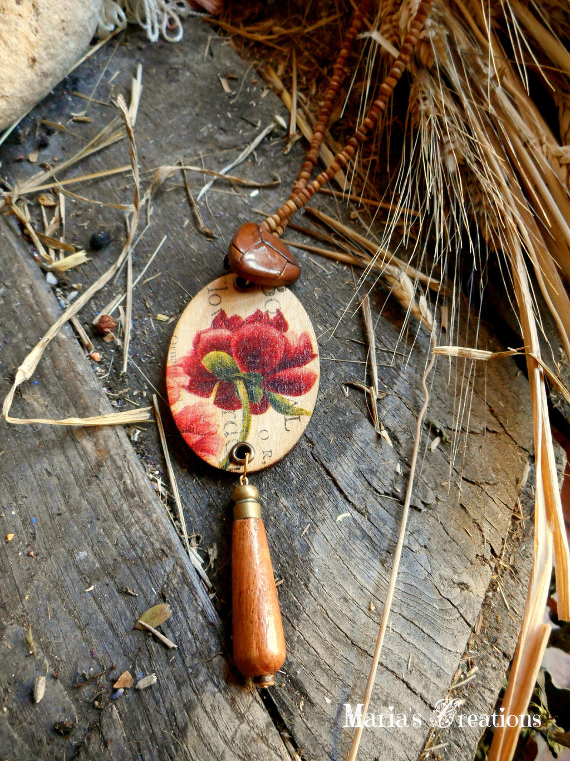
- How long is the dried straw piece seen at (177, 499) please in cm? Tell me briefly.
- Along its longest axis, the dried straw piece seen at (177, 499) measures 4.8 centimeters.
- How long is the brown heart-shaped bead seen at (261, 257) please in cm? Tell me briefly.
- Along its longest axis, the brown heart-shaped bead seen at (261, 257) measures 2.0 centimeters.
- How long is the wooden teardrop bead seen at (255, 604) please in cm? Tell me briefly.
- Along its longest axis, the wooden teardrop bead seen at (255, 604) measures 3.7 centimeters.
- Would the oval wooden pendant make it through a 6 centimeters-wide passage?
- Yes
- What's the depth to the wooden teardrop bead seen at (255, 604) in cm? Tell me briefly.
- The distance from the camera to the wooden teardrop bead seen at (255, 604) is 15.0 centimeters.
